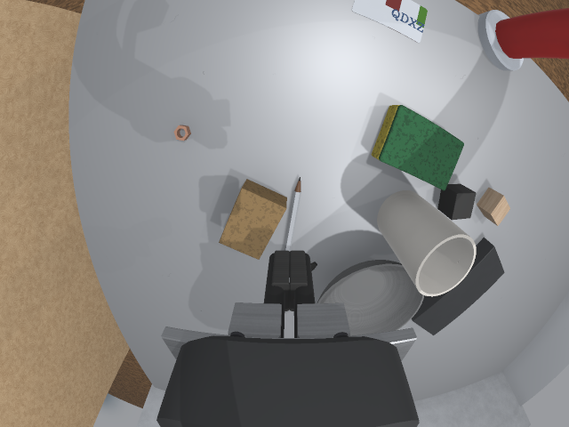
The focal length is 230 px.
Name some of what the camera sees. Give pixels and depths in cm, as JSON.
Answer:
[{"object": "pencil", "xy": [292, 216], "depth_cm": 26.9}, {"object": "mug", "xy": [421, 237], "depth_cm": 18.2}, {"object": "sponge", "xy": [417, 146], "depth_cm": 21.0}, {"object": "box", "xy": [253, 219], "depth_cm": 24.2}, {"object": "nut", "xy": [178, 133], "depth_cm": 23.3}, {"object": "block", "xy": [457, 202], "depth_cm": 22.8}]

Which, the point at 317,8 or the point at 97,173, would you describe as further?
the point at 97,173

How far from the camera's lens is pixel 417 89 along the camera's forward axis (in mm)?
210

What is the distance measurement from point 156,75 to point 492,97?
1.402 feet

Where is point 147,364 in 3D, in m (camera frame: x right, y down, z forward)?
(-0.375, 0.411, 0.470)

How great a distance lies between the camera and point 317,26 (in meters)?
0.19

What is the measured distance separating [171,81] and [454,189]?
358mm

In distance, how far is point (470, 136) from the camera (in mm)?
227

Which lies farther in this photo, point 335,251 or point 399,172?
point 335,251

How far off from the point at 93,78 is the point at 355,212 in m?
0.39

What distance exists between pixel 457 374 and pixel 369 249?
0.74m

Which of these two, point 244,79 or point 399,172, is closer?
point 244,79

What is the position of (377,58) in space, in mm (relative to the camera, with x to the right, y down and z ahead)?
(99, -166, 199)

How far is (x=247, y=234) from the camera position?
250mm

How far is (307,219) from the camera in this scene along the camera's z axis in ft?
0.92

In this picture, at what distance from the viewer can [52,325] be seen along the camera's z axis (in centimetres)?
30.8

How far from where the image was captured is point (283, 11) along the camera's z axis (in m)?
0.18

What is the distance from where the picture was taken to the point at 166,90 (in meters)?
0.22
